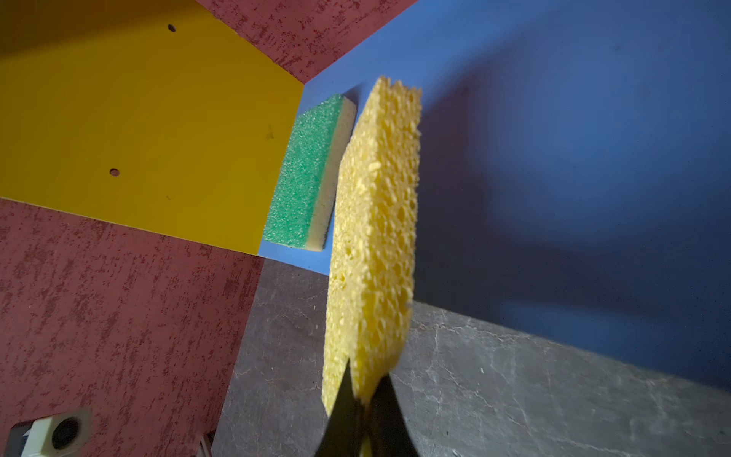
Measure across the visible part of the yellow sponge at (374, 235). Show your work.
Physical size ~ 9.6 cm
Opposite edges: (362, 401), (387, 78)
Size in the image = sqrt((387 - 362)**2 + (401 - 78)**2) = 324 px
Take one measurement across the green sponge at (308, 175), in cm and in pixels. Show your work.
Physical size ~ 11.5 cm
Opposite edges: (291, 246), (327, 99)
Size in the image = sqrt((327 - 291)**2 + (246 - 99)**2) = 151 px
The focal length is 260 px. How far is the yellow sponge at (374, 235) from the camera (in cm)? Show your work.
Distance = focal length * physical size / size in the image = 260 * 9.6 / 324 = 7.7 cm
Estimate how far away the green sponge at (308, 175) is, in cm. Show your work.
Distance = focal length * physical size / size in the image = 260 * 11.5 / 151 = 19.8 cm
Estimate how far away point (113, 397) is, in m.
0.476
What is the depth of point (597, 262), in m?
0.082
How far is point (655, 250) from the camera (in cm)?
7.4
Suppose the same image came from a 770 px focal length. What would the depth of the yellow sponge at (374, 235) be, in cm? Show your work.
Distance = focal length * physical size / size in the image = 770 * 9.6 / 324 = 22.8 cm
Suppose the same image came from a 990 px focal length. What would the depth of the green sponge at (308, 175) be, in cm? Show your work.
Distance = focal length * physical size / size in the image = 990 * 11.5 / 151 = 75.4 cm
